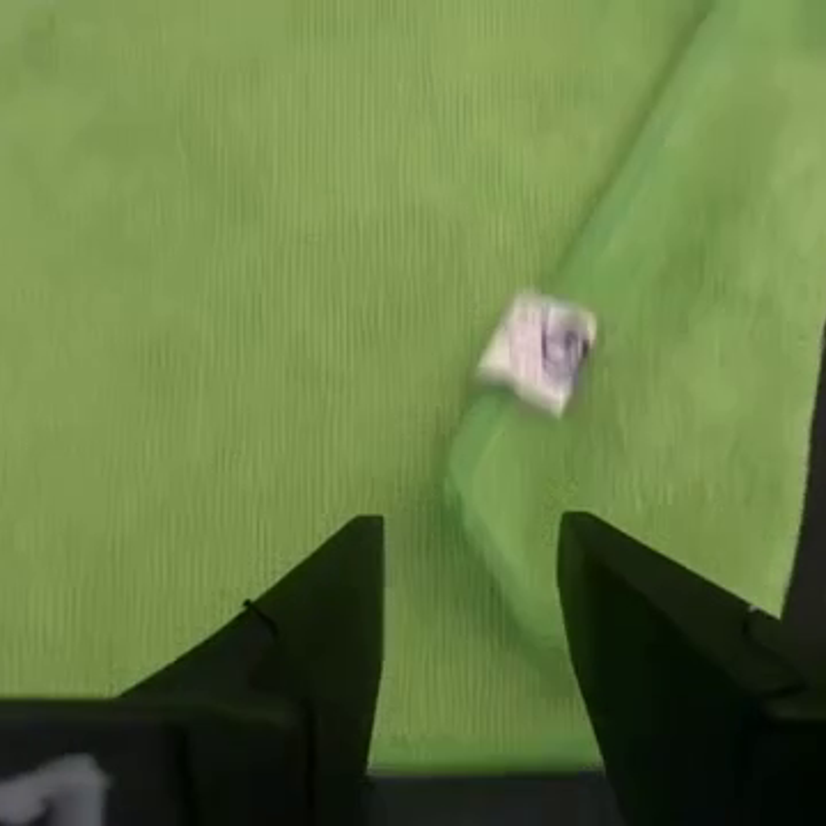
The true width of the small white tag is 0.018 meters.
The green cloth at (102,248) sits 0.153 meters from the camera.
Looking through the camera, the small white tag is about 0.157 meters away.
